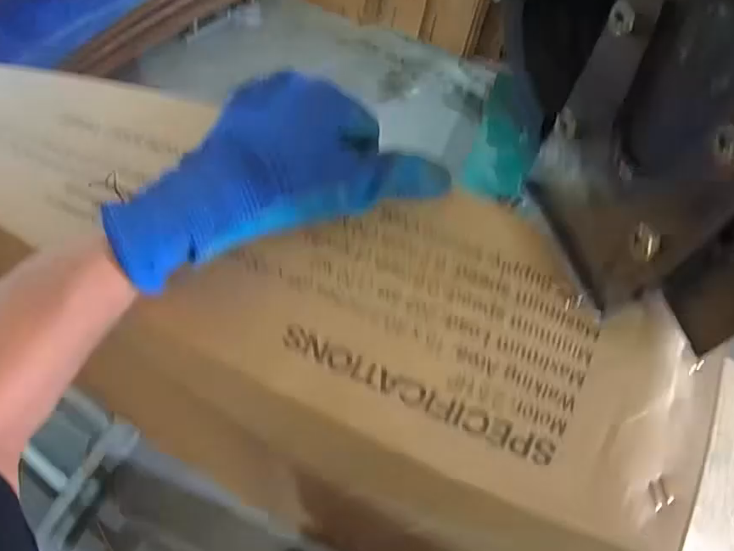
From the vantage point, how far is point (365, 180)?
251 millimetres

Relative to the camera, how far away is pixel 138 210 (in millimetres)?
232

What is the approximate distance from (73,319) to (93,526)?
45.56 inches

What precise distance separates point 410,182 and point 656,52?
0.441ft

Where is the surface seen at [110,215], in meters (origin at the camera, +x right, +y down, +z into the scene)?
(-0.122, -0.031, 0.229)

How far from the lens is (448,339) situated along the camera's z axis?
0.815 feet

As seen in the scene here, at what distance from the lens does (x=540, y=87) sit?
0.232 meters

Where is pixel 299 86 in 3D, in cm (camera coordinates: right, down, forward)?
(-3.3, -9.5, 24.8)

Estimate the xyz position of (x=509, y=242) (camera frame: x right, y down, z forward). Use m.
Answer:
(0.073, -0.018, 0.261)

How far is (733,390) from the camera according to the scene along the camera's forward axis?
51.64 inches

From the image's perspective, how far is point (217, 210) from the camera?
0.239 meters

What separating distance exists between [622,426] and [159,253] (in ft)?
0.780

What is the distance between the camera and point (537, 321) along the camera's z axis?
0.808 feet

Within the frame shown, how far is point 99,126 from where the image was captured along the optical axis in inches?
12.83

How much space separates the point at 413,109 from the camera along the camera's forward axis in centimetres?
207.9
